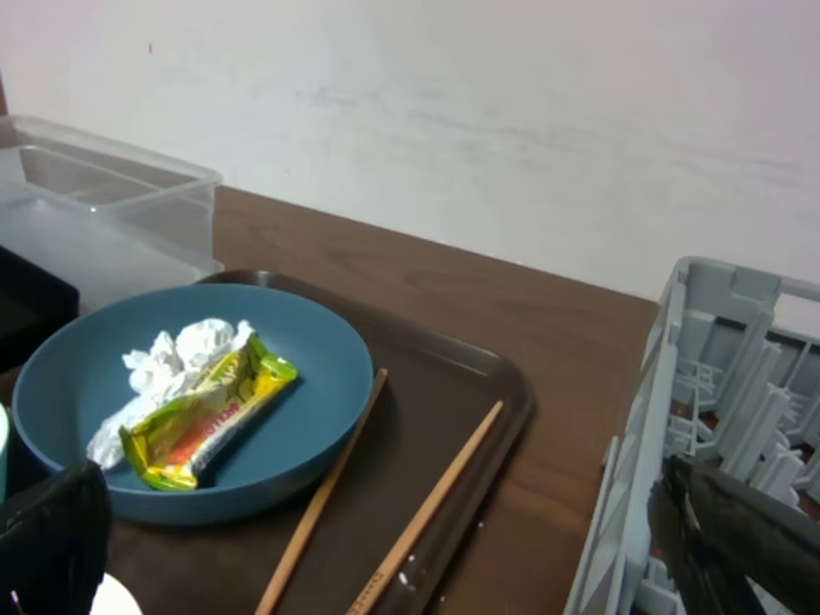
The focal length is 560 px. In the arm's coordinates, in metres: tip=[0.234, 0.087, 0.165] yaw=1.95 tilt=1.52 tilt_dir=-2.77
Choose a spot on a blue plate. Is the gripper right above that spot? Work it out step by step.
Blue plate: at (72, 390)
Going straight down, the gripper lands: below the picture
Offset right in the picture ≈ -0.176 m
Offset up in the picture ≈ 0.206 m
Picture right, in the arm's axes = (cos(yaw), sin(yaw)) = (cos(1.95), sin(1.95)) = (-0.370, 0.929)
Picture up, in the arm's axes = (-sin(yaw), cos(yaw)) = (-0.929, -0.370)
Move = offset right · picture right + offset up · picture up = -0.176 · (-0.370, 0.929) + 0.206 · (-0.929, -0.370) = (-0.126, -0.240) m
New position = tip + move = (0.234, 0.087) + (-0.126, -0.240) = (0.108, -0.153) m
Length of the move = √((-0.126)² + (-0.240)²) = 0.271 m
Lined up (within 0.02 m)? 0.271 ≥ 0.02, so no
